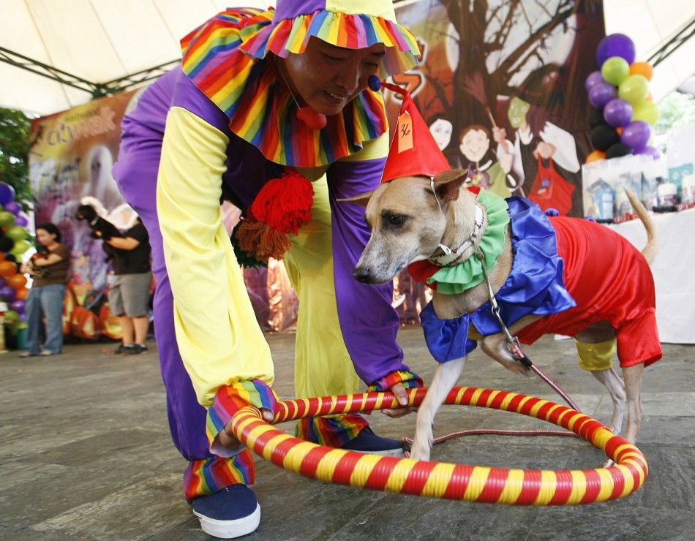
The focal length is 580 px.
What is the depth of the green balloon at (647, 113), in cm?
544.1
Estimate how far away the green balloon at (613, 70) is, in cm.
559.0
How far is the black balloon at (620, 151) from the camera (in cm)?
540.6
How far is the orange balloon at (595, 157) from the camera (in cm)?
579.3
